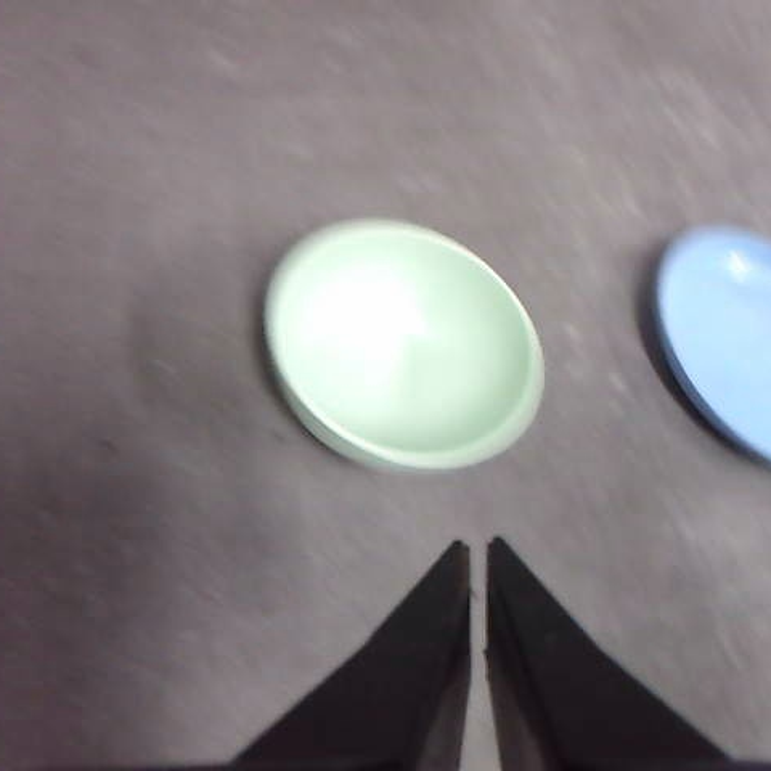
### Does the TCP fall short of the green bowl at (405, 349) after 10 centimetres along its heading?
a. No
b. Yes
b

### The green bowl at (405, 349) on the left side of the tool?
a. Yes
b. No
a

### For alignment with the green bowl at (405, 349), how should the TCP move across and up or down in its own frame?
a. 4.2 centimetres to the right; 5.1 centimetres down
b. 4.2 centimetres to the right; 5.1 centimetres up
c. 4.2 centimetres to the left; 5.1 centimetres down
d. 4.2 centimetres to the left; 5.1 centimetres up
c

